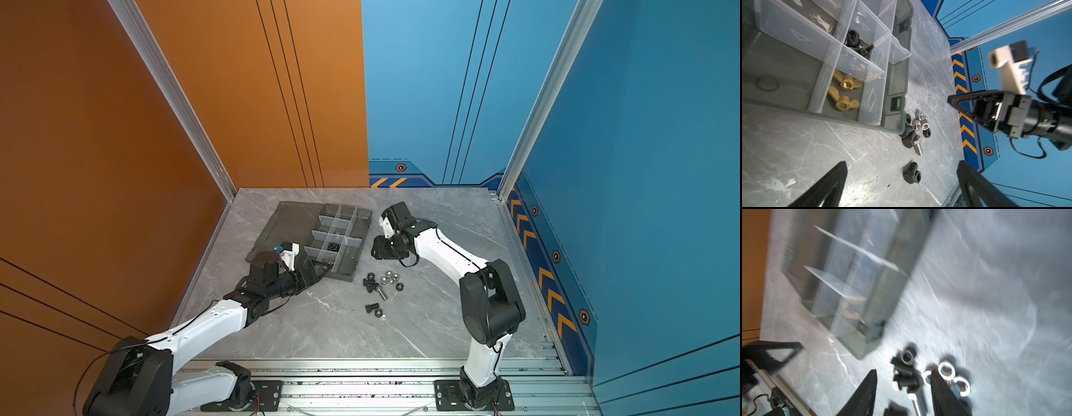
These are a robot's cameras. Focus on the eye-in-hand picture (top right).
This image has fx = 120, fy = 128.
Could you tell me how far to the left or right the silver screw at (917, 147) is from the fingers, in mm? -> Looks like 38 millimetres to the right.
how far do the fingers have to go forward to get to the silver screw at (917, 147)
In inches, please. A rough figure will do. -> About 6 inches.
